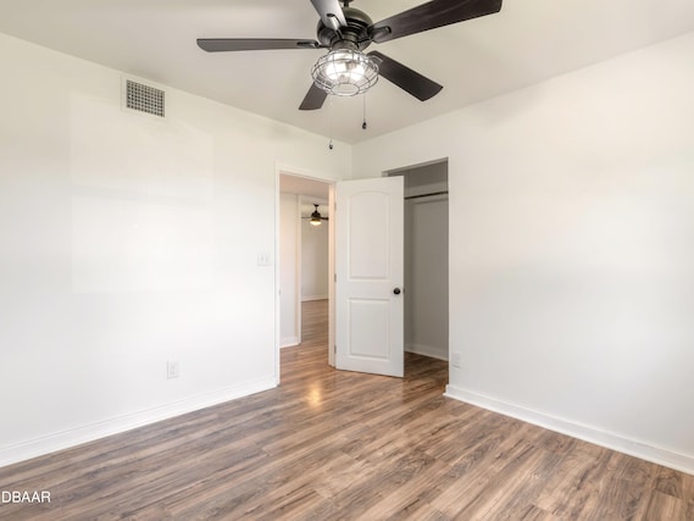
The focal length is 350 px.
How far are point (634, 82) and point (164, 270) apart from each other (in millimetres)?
3558

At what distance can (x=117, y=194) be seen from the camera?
249 centimetres

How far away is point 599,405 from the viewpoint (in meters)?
2.41

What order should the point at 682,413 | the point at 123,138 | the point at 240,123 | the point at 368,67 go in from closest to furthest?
the point at 368,67, the point at 682,413, the point at 123,138, the point at 240,123

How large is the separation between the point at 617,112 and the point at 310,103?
2051mm

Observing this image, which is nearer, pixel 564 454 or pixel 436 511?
pixel 436 511

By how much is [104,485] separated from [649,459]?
3.24 meters

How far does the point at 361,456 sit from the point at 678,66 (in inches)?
122

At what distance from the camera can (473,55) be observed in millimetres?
2306

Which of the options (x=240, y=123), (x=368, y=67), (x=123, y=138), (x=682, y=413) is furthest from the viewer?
(x=240, y=123)

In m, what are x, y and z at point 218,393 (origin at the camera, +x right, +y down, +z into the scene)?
(-1.11, 1.16, 3.00)

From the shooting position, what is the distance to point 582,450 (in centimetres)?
230

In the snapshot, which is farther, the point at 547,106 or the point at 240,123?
the point at 240,123

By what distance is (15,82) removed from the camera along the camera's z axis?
212cm

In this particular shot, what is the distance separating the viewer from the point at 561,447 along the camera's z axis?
234 centimetres

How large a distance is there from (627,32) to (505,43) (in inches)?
26.8

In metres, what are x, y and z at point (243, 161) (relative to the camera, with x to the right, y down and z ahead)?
(-0.95, -0.90, 3.16)

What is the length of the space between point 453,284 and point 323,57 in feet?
7.42

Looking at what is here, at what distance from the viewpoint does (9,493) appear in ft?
5.97

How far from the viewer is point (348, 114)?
3.23m

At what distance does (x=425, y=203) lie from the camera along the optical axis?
454cm

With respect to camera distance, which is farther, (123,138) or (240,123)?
(240,123)

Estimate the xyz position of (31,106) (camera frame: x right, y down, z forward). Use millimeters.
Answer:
(-1994, -970, 2167)
